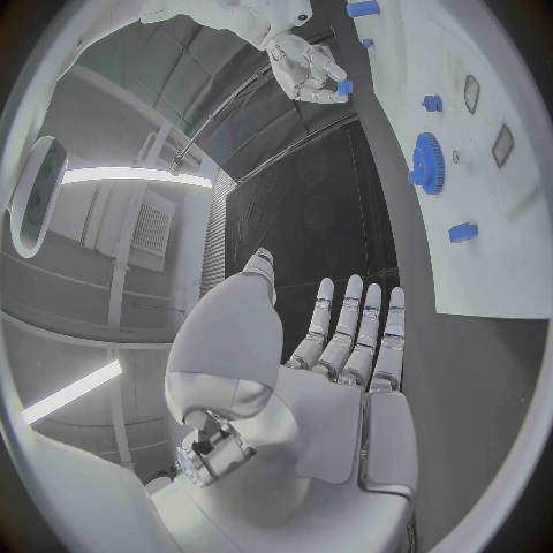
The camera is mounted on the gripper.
Given point [159, 143] and point [288, 219], the farther one from the lens is point [159, 143].
In the comparison between point [339, 217] and point [159, 301], the closer to the camera is point [339, 217].
The photo places point [264, 198] at a depth of 1095 mm.
Between point [273, 190] and point [354, 195], the greater distance from the camera belongs to point [273, 190].
